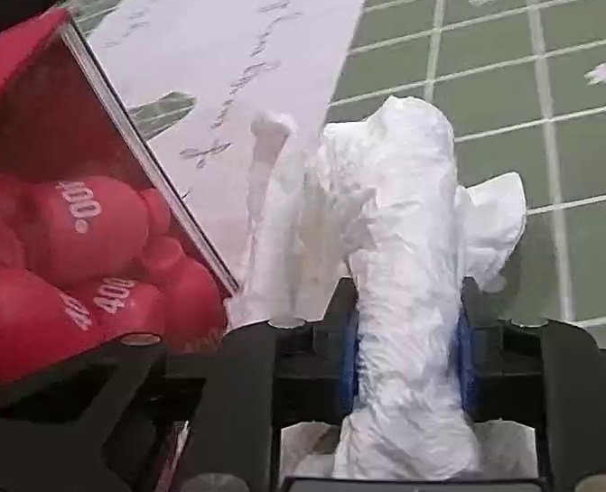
Question: please estimate depth for the spot at <161, 353>
Options: 4.0 cm | 15.7 cm | 9.9 cm | 6.3 cm
Answer: 9.9 cm

Question: please estimate depth for the spot at <146, 356>
Options: 28.6 cm | 9.8 cm | 5.7 cm | 16.7 cm
Answer: 9.8 cm

Question: please estimate depth for the spot at <341, 56>
Options: 18.3 cm | 31.3 cm | 6.2 cm | 10.7 cm
Answer: 31.3 cm

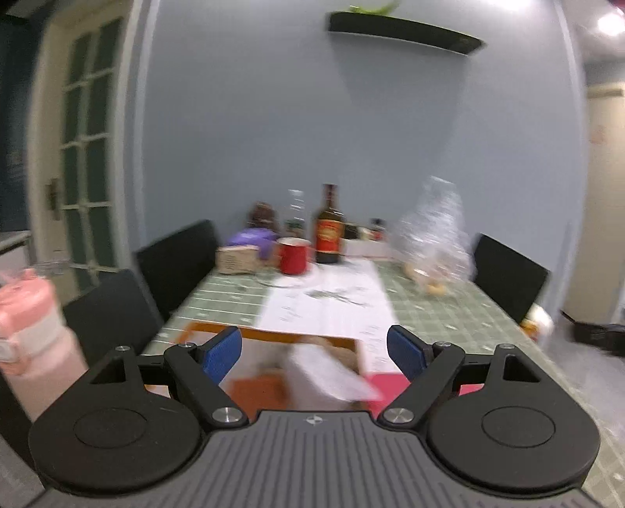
Question: please estimate depth for the spot at <359, 179>
Options: 102.3 cm | 63.2 cm
Answer: 102.3 cm

Question: please estimate depth for the spot at <457, 205>
Options: 21.4 cm | 44.5 cm | 92.5 cm | 192.3 cm
Answer: 92.5 cm

Question: please estimate depth for the spot at <102, 110>
Options: 47.2 cm | 103.0 cm | 224.6 cm | 489.8 cm
Answer: 103.0 cm

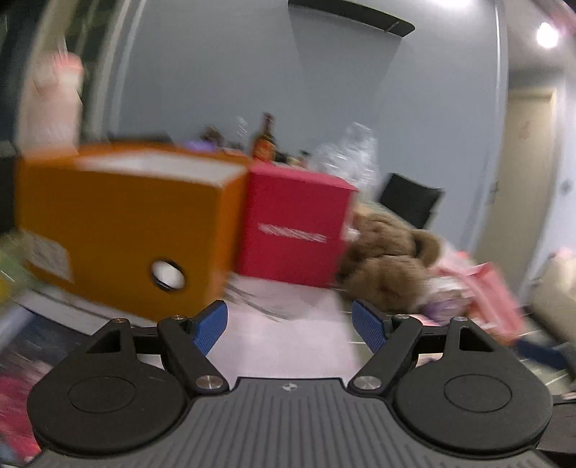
Question: please estimate depth for the spot at <179, 266>
Options: 17.6 cm | 11.2 cm
Answer: 17.6 cm

Question: please estimate depth for the spot at <240, 359>
Options: 17.8 cm | 27.0 cm | 11.8 cm | 7.8 cm
Answer: 17.8 cm

Question: please estimate depth for the spot at <304, 154>
Options: 112.2 cm | 69.1 cm | 182.3 cm
Answer: 112.2 cm

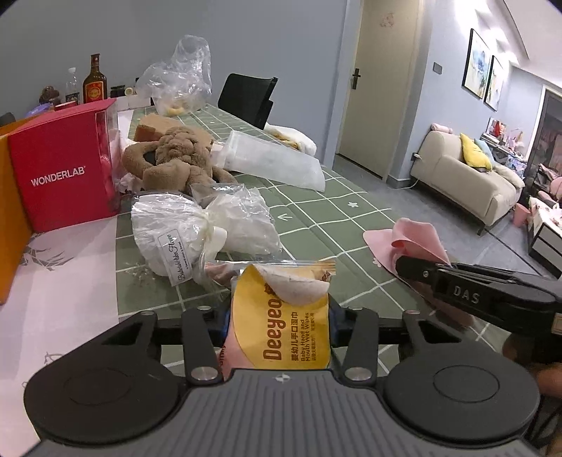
Question: please estimate depth for the spot at <498, 259>
Options: 310.2 cm | 592.7 cm | 162.3 cm
Answer: 162.3 cm

Question: please estimate depth for the spot at <187, 30>
Options: 38.5 cm | 81.9 cm | 18.1 cm | 8.5 cm
Answer: 81.9 cm

Question: please estimate depth for the spot at <189, 355>
Options: 12.3 cm | 6.9 cm
Answer: 6.9 cm

